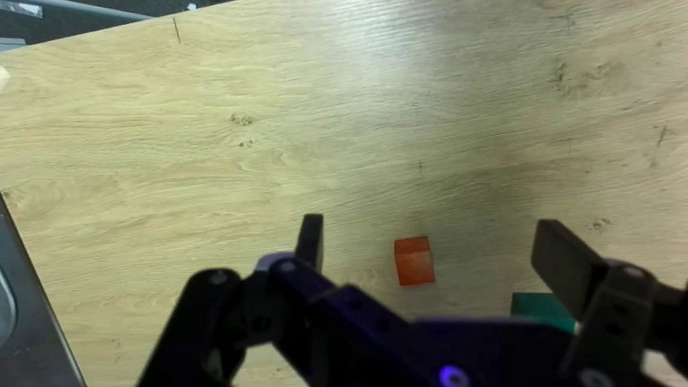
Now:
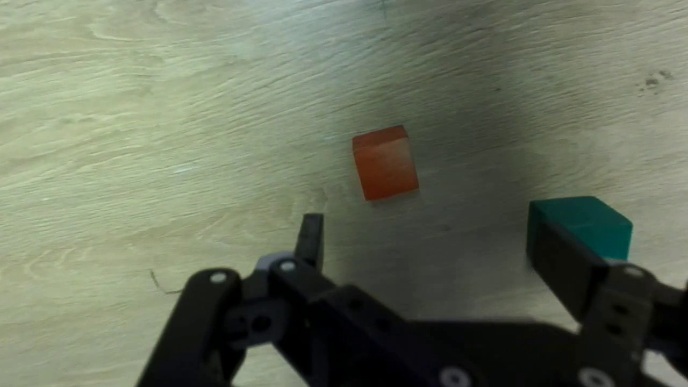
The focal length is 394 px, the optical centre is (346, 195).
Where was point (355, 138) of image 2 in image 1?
[395, 241]
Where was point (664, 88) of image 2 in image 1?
[606, 229]
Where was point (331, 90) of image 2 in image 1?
[383, 211]
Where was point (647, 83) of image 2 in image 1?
[593, 225]
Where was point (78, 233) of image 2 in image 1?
hidden
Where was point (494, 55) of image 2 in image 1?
[490, 200]
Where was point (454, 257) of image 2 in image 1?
hidden
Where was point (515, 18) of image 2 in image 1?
[504, 179]
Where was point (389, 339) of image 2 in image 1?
on the gripper
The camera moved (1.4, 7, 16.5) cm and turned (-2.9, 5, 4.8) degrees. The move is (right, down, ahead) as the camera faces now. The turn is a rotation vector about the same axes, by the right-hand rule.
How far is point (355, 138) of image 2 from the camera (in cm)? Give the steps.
Same point in image 1: (395, 241)
Lens distortion: small
With the camera's turn undone = (395, 241) rotated by (2.9, -5, -4.8) degrees = (363, 218)
Shift in y = 218 - 138 = 80 px
Pixels from centre = 218 - 195 = 23 px
Depth = (focal length * move down - pixels from centre * move ahead) / shift = (394 * 7 - 23 * 16.5) / 80 = (2758 - 379.5) / 80 = 2378.5 / 80 = 29.7 cm
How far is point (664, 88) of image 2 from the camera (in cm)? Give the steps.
Same point in image 1: (606, 229)
Lens distortion: small
With the camera's turn undone = (606, 229) rotated by (2.9, -5, -4.8) degrees = (560, 188)
Shift in x = 560 - 664 = -104 px
Pixels from centre = 560 - 346 = 214 px
Depth = (focal length * move right - pixels from centre * move ahead) / shift = (394 * 1.4 - 214 * 16.5) / (-104) = (551.6 - 3531) / (-104) = -2979.4 / (-104) = 28.6 cm
